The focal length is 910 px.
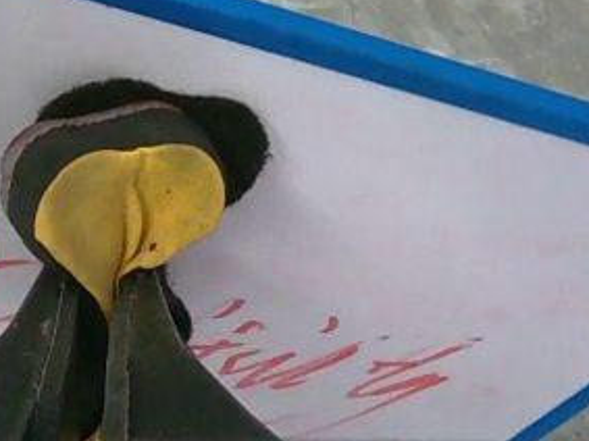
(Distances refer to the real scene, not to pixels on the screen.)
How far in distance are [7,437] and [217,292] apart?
0.323 ft

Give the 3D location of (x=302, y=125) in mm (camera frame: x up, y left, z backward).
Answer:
(15, -1, -142)

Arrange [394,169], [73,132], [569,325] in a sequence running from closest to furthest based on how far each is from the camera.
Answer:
[73,132]
[394,169]
[569,325]

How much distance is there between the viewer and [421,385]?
0.20 metres

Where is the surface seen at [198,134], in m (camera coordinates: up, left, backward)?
(0.013, 0.014, -0.133)

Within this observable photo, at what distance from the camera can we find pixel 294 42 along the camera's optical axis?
132mm

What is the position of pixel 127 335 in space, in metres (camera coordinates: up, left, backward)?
(-0.013, 0.020, -0.105)

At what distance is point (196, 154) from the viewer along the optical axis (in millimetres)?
130

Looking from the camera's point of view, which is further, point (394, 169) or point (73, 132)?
point (394, 169)

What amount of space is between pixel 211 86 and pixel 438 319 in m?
0.07

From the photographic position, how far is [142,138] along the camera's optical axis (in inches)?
5.00

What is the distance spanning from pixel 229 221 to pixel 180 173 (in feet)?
0.09

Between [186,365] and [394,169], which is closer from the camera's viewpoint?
[186,365]

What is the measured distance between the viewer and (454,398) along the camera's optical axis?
20.2 cm

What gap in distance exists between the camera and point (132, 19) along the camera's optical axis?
12.7cm

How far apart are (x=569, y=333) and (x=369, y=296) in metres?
0.04

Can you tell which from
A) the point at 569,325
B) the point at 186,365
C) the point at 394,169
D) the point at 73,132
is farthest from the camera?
the point at 569,325

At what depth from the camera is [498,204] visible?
0.16 meters

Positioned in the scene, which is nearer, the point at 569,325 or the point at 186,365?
the point at 186,365

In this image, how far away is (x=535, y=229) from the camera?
162mm

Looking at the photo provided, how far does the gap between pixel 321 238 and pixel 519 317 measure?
1.75 inches

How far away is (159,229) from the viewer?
0.13 m
